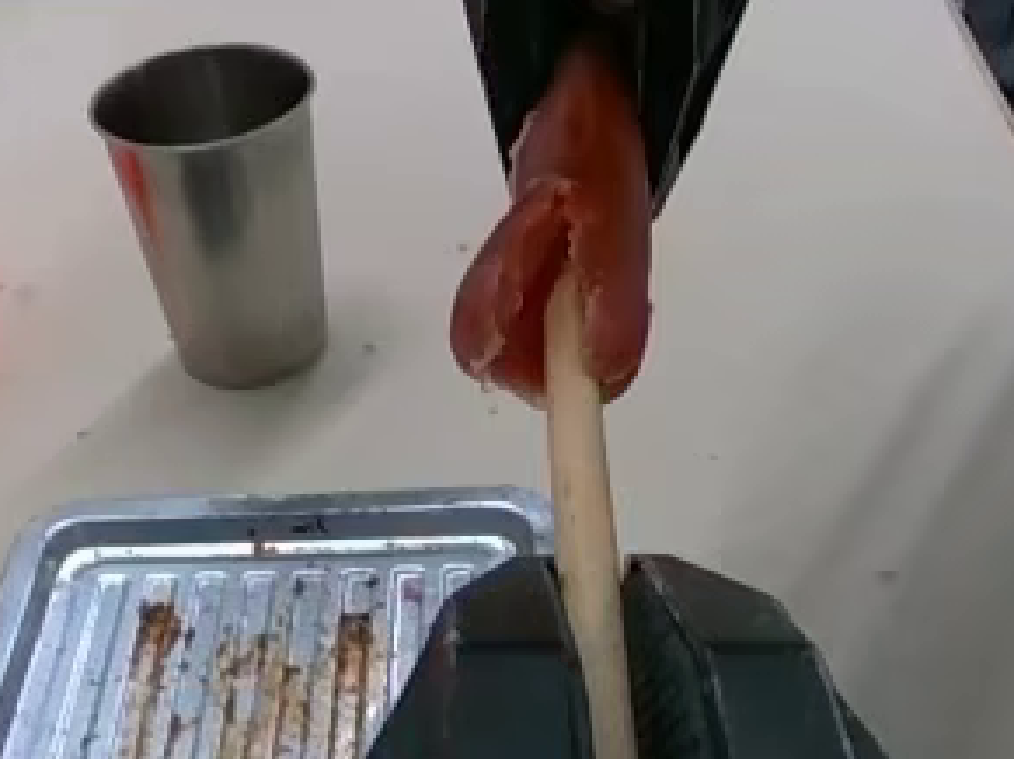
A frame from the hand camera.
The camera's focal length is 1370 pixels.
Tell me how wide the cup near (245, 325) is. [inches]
1.9 in or so.

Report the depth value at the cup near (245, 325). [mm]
It's roughly 384 mm from the lens.

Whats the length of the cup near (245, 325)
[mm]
Maybe 95 mm.

